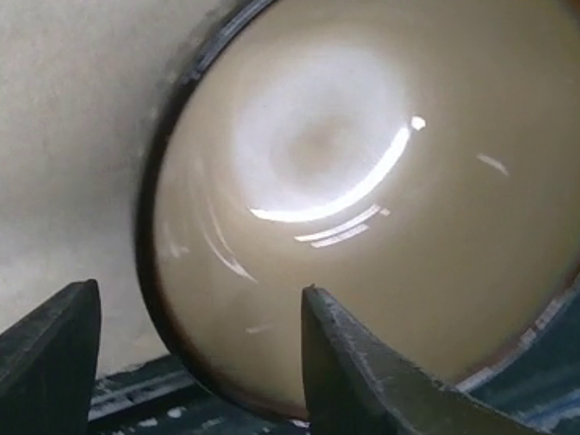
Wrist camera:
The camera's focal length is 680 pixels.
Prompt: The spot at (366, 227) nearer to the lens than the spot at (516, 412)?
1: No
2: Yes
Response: 2

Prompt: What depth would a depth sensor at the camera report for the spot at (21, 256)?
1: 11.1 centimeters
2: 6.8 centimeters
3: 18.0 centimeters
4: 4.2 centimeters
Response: 3

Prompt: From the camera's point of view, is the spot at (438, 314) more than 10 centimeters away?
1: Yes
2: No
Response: 1

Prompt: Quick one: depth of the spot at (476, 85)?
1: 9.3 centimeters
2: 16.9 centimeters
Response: 2

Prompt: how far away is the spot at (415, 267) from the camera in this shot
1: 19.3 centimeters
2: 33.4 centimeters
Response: 1

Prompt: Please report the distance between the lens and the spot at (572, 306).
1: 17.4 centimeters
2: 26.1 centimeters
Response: 2

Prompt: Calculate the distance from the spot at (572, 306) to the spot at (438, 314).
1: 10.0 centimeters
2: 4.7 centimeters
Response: 1

